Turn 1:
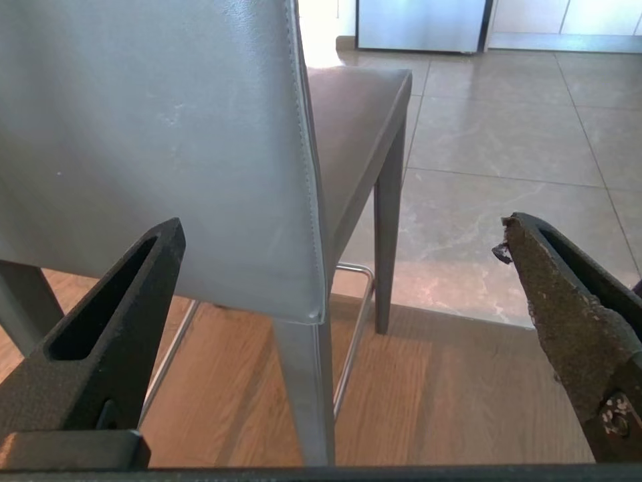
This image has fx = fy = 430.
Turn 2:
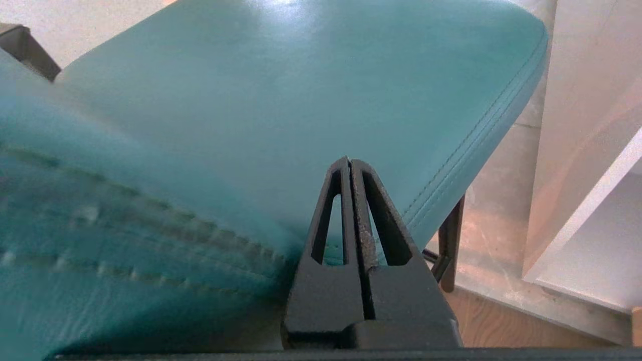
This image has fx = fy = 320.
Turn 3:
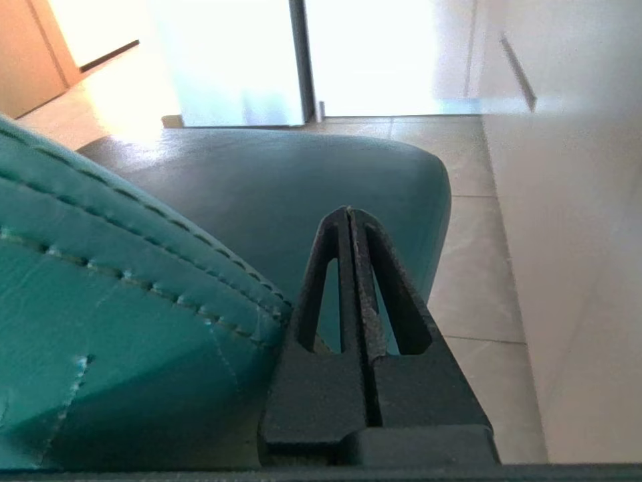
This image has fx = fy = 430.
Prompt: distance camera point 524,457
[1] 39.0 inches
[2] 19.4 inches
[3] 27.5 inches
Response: [3] 27.5 inches

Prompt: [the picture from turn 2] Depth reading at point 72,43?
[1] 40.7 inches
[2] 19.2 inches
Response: [1] 40.7 inches

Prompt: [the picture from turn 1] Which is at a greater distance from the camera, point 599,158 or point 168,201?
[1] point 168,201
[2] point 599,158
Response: [2] point 599,158

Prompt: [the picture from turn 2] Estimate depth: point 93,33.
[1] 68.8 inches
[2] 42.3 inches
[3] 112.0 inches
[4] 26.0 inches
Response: [2] 42.3 inches

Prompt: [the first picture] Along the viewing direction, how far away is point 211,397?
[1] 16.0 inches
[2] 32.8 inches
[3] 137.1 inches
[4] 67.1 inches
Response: [2] 32.8 inches

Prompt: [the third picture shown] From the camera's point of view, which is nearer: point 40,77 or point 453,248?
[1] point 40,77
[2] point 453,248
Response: [2] point 453,248

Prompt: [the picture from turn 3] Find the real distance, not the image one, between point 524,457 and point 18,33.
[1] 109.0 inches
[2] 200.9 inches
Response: [1] 109.0 inches

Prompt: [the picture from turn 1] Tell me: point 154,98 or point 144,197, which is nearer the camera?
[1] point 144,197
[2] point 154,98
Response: [2] point 154,98

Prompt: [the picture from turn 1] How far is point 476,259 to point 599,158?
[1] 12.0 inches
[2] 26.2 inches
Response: [2] 26.2 inches

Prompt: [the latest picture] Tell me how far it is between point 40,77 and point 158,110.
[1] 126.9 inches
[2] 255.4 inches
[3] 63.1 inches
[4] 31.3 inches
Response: [4] 31.3 inches

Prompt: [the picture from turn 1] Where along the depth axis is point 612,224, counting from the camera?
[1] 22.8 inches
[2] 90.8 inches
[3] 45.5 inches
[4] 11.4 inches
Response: [3] 45.5 inches

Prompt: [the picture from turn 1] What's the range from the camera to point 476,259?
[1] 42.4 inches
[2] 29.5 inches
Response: [1] 42.4 inches

